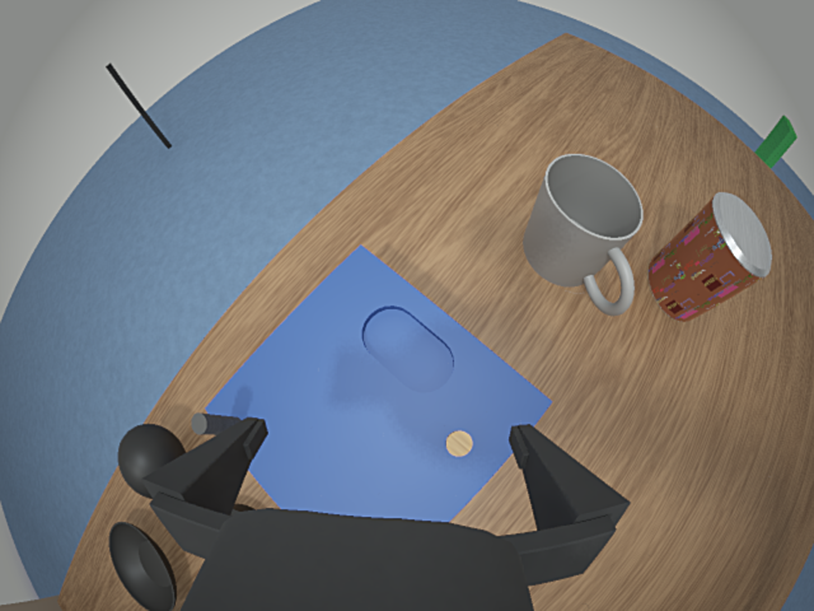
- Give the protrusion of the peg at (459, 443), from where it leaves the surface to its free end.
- 0.008 metres
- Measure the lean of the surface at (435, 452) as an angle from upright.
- 90°
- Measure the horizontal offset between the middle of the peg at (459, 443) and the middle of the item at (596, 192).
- 0.185 metres
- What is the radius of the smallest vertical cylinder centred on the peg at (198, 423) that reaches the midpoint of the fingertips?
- 0.109 metres
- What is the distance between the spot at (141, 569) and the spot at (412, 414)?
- 0.361 metres
